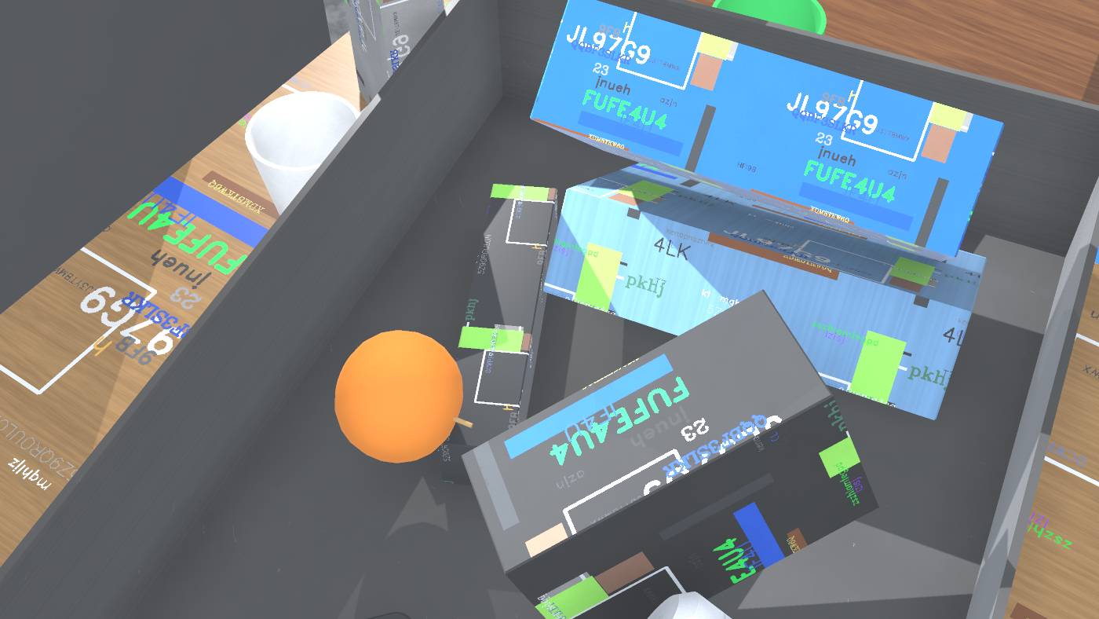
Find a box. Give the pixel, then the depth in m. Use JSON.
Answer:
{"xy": [502, 320], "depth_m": 0.765}

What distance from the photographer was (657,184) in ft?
2.50

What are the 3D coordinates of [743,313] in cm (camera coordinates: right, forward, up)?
(8.6, 59.2, -0.2)

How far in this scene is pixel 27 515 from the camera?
28.99 inches

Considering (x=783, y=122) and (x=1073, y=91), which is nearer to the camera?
(x=783, y=122)

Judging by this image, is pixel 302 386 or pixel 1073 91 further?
pixel 1073 91

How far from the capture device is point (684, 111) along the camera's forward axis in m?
0.61

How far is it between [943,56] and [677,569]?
2.488 ft

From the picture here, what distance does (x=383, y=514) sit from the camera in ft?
2.39

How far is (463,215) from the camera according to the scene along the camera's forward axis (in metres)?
0.87

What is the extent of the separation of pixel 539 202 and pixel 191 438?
0.855 feet

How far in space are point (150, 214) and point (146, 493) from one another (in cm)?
27.5

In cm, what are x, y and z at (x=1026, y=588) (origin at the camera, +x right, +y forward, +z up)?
(24.8, 69.7, -14.5)

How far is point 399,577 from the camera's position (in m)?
0.70

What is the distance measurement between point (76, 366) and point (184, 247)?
10.7 cm

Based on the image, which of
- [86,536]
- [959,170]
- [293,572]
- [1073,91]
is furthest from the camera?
[1073,91]

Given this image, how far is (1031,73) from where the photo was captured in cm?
116.6

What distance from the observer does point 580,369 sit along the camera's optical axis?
790 mm
